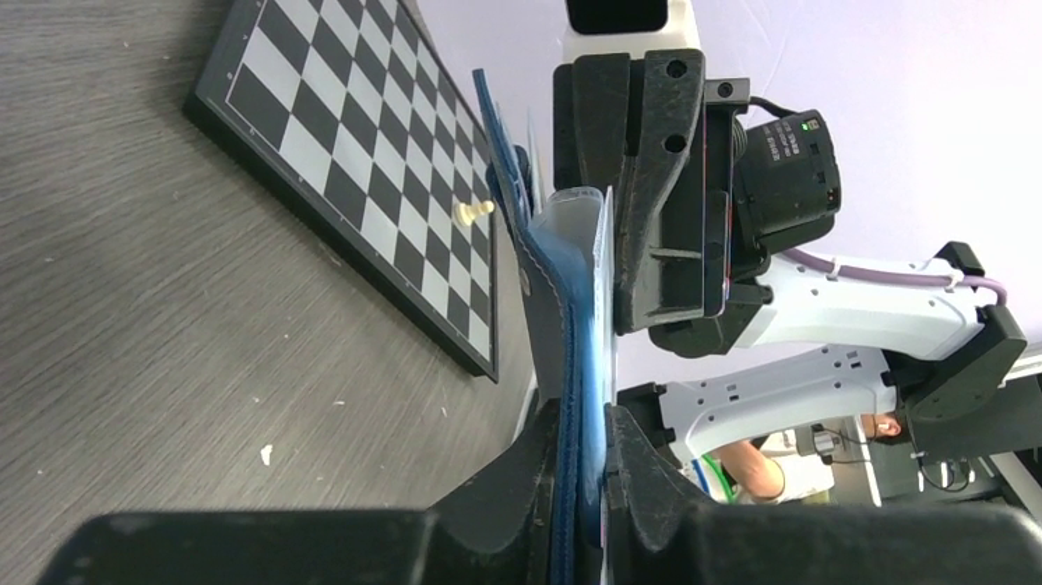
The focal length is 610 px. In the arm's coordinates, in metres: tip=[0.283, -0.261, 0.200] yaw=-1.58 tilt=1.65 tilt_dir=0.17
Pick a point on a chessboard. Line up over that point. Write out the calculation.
Chessboard: pixel (327, 101)
Spot straight below the gripper: (45, 569)
Offset right in the image ≈ -0.048 m (measured in the arm's xy plane; from this camera angle, the point appears right of the landing spot)
Offset up in the image ≈ 0.295 m
Image right, in the arm's axes = (cos(yaw), sin(yaw)) = (cos(-1.58), sin(-1.58)) = (-0.009, -1.000)
Image up, in the arm's axes = (-sin(yaw), cos(yaw)) = (1.000, -0.009)
Move = offset right · image right + offset up · image up = -0.048 · (-0.009, -1.000) + 0.295 · (1.000, -0.009) = (0.295, 0.045) m
New position = tip + move = (0.283, -0.261) + (0.295, 0.045) = (0.578, -0.216) m
Distance to move = √(0.295² + 0.045²) = 0.298 m
Lined up before moving (within 0.02 m)? 0.298 ≥ 0.02, so no
